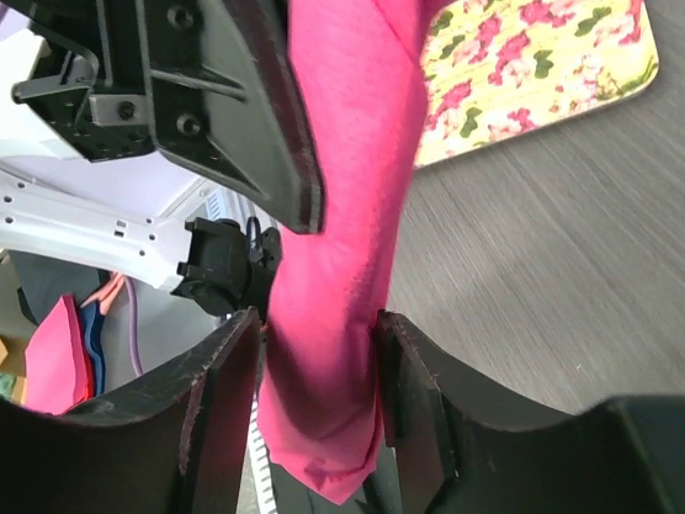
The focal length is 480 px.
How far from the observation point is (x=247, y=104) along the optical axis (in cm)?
11.3

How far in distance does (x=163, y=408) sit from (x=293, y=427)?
0.239 feet

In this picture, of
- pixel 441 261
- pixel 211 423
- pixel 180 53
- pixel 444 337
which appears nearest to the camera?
pixel 211 423

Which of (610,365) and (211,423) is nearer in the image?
(211,423)

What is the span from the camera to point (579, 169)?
42.5 centimetres

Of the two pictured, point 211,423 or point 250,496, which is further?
point 250,496

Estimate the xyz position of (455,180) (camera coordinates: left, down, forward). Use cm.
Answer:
(-11.5, -7.8, 50.0)

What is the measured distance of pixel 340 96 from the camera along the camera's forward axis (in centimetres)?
9.1

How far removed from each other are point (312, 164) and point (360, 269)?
0.078ft

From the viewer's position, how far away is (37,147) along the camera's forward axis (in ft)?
0.927

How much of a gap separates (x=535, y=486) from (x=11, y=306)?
1.822 metres

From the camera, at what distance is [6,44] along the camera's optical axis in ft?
0.875

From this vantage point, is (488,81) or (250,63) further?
(488,81)

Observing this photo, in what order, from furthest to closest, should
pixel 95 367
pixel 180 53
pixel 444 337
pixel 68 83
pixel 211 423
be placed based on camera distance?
pixel 95 367, pixel 444 337, pixel 68 83, pixel 180 53, pixel 211 423

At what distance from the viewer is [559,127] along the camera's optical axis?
45.1 cm

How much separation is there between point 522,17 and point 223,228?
386mm

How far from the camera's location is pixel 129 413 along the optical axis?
67mm

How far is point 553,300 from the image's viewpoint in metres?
0.398

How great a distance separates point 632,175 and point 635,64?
10.5 centimetres

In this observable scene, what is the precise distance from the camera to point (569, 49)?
469 mm

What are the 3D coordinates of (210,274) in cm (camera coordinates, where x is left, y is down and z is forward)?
(13.1, 1.7, 47.1)

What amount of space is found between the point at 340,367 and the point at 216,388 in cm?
3.6

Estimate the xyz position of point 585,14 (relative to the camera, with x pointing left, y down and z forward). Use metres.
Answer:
(-0.235, -0.234, 0.473)
